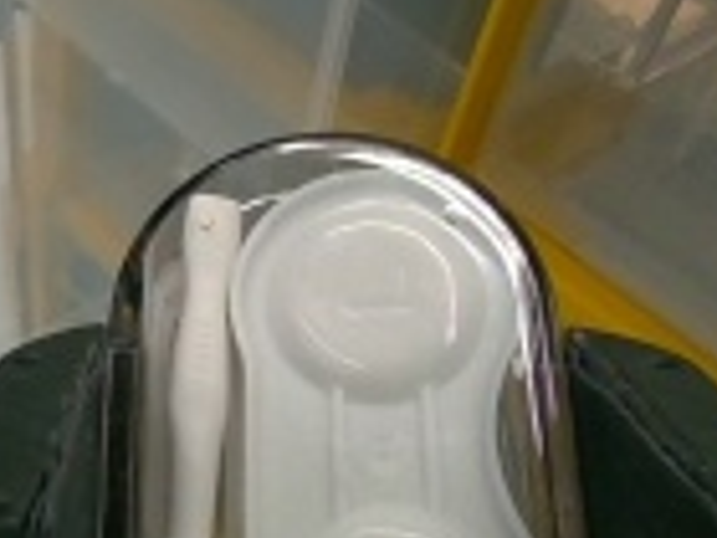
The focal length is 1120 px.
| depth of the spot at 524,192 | 22.3 cm. |
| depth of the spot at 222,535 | 7.7 cm. |
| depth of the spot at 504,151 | 22.3 cm. |
